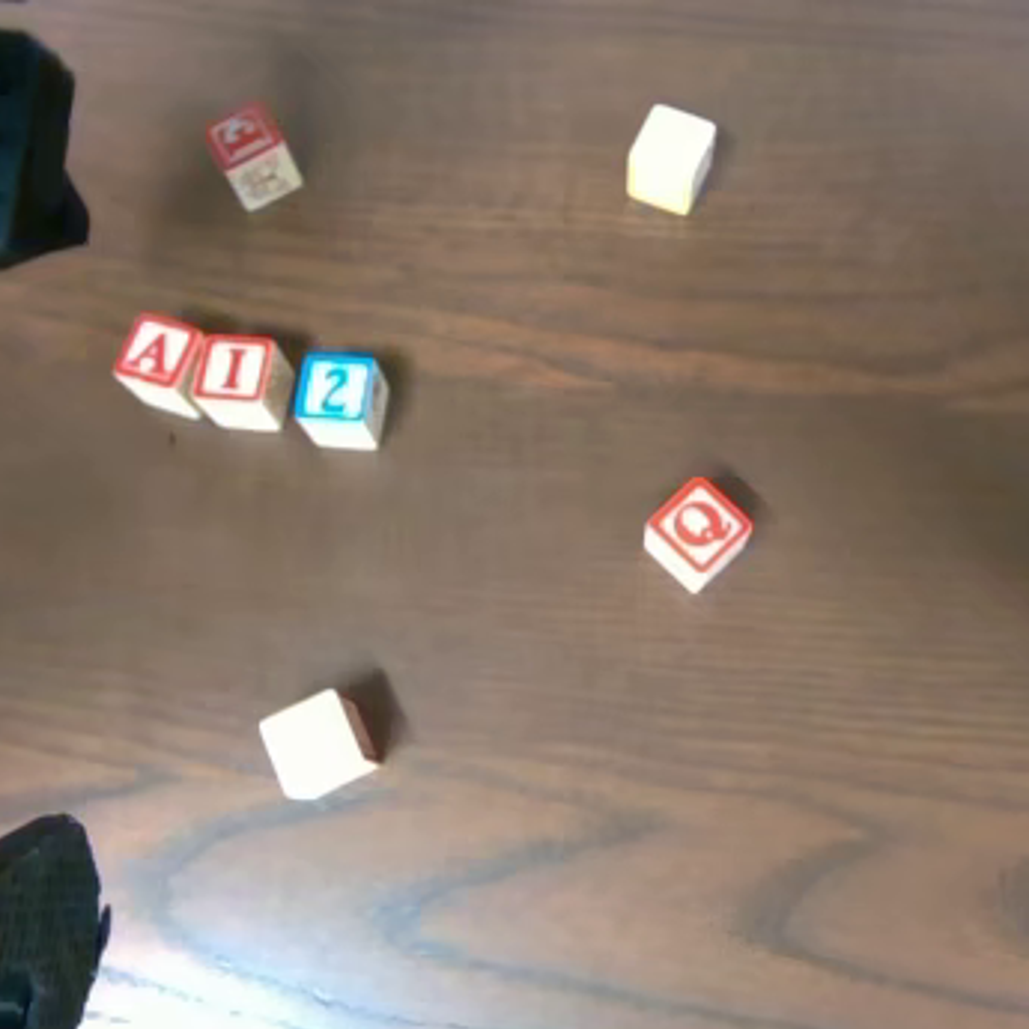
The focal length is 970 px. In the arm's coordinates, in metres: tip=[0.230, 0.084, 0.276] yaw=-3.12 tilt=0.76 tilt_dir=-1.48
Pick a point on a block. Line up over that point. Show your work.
Block: pixel (699, 526)
Spot straight below the gripper: (607, 869)
Offset right in the image ≈ 0.037 m
Offset up in the image ≈ 0.125 m
Image right, in the arm's axes = (cos(yaw), sin(yaw)) = (cos(-3.12), sin(-3.12)) = (-1.000, -0.022)
Image up, in the arm's axes = (-sin(yaw), cos(yaw)) = (0.022, -1.000)
Move = offset right · image right + offset up · image up = 0.037 · (-1.000, -0.022) + 0.125 · (0.022, -1.000) = (-0.034, -0.126) m
Goal = tip + move = (0.230, 0.084) + (-0.034, -0.126) = (0.196, -0.042) m
Distance to move = √((-0.034)² + (-0.126)²) = 0.131 m
Lined up already (within 0.02 m)? 0.131 ≥ 0.02, so no
